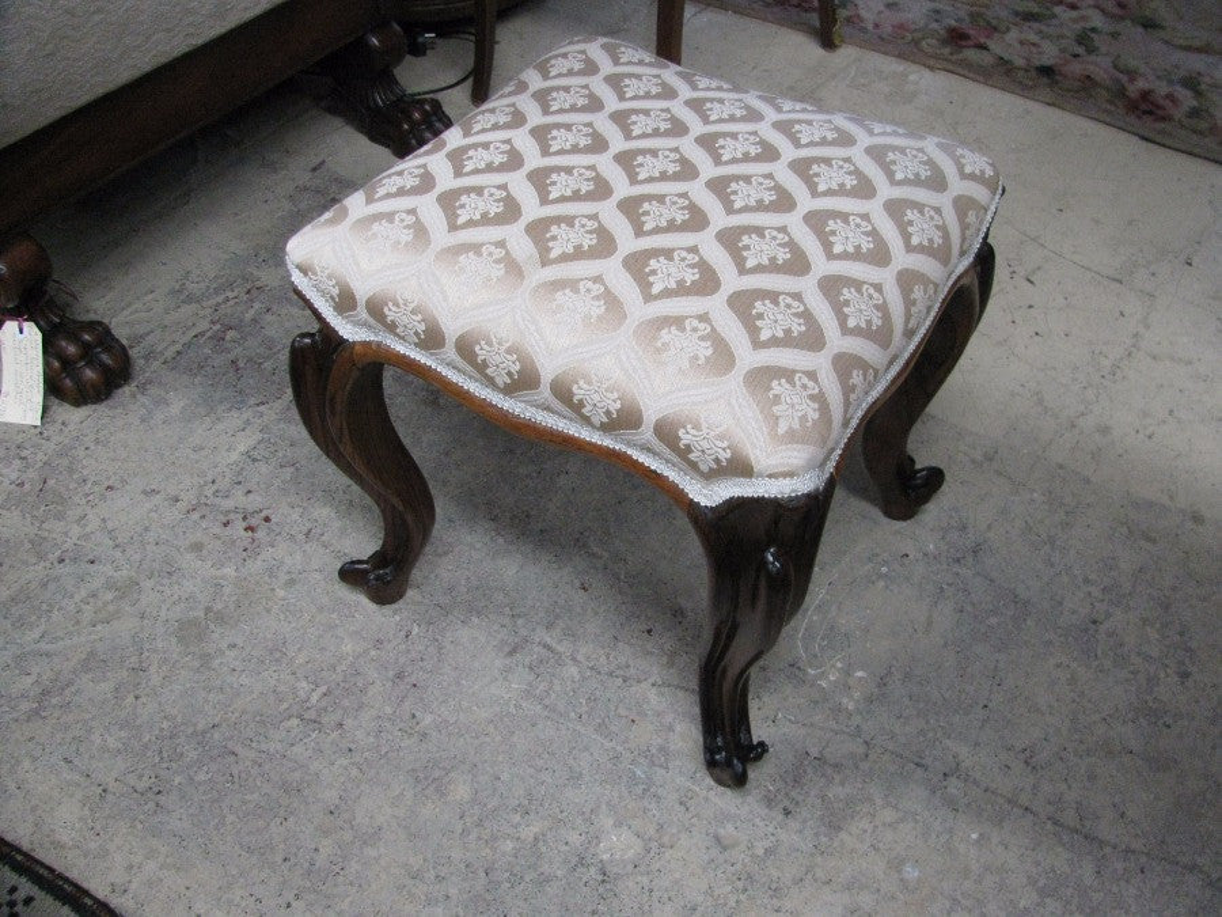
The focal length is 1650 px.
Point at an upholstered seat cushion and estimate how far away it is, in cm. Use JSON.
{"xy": [657, 261], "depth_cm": 139.7}
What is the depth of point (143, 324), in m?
2.074
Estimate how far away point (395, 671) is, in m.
1.711
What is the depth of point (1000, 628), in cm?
176.0
